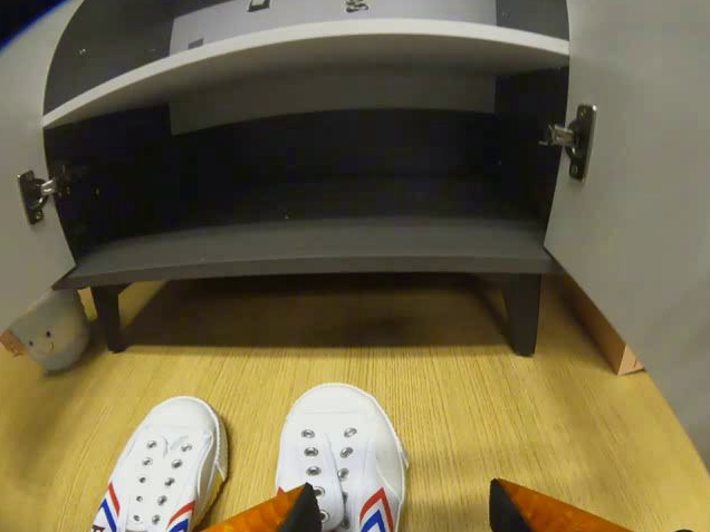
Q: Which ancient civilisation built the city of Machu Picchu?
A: Machu Picchu was built by the Inca civilisation in the 15th century.
Q: Give me the depth of the spot at column 322, row 489. In millimeters, please. Format: JSON
A: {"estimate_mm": 187}
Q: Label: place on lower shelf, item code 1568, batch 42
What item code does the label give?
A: Item code 1568
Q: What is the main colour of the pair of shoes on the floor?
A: The shoes are mainly white.
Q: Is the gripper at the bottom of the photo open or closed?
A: It is open.
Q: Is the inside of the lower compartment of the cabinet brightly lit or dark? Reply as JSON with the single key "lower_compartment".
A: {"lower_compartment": "dark"}
Q: Estimate the camera's range to the open shoe cabinet seen at column 305, row 250. In millimeters, please. Format: JSON
A: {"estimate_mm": 314}
